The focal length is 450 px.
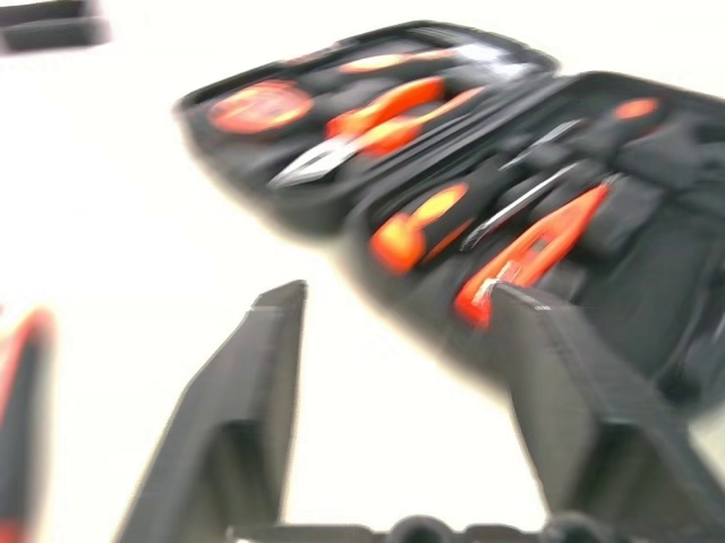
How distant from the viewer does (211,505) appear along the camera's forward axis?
2.71 inches

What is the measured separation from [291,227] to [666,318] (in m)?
0.159

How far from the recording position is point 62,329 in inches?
7.11

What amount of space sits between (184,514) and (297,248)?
0.158 meters

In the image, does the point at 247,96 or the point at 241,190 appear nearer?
the point at 241,190

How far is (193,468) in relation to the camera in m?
0.065

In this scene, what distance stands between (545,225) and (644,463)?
0.132m

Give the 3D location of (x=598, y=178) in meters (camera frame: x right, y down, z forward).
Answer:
(0.114, -0.048, 0.212)

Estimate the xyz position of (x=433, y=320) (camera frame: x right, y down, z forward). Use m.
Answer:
(0.024, 0.015, 0.152)

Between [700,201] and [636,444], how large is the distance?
0.202 meters

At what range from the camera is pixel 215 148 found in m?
0.222

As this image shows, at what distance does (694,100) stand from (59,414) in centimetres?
36.3

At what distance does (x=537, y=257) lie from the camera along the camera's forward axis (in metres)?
0.171

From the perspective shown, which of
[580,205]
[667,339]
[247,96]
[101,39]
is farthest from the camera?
[101,39]

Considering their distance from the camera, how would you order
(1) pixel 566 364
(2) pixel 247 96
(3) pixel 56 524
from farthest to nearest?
1. (2) pixel 247 96
2. (3) pixel 56 524
3. (1) pixel 566 364

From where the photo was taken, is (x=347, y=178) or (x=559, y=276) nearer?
(x=559, y=276)

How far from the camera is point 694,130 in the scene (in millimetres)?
252

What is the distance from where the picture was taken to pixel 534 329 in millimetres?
80

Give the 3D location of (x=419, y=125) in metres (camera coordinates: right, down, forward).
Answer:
(0.030, -0.081, 0.234)

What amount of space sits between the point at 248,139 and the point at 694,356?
0.691ft

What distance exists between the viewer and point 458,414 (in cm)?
14.9

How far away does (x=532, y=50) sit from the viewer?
12.71 inches

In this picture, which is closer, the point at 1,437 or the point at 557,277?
the point at 1,437
